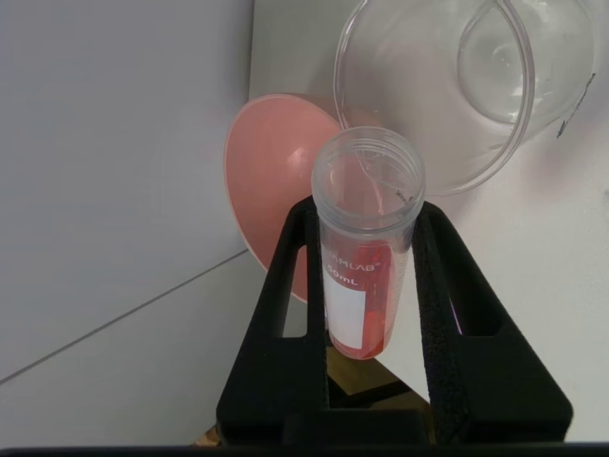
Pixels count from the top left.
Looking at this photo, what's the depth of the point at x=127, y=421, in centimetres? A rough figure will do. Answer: I'd say 51 cm.
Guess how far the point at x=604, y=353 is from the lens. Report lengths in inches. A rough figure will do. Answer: It's about 9 in away.
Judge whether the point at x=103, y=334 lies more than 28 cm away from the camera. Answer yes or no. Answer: yes
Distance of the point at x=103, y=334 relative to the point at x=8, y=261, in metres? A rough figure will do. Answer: Just about 0.13 m.
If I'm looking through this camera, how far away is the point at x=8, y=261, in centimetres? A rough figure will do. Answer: Depth: 30 cm.
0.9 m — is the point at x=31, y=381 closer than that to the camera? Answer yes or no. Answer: yes
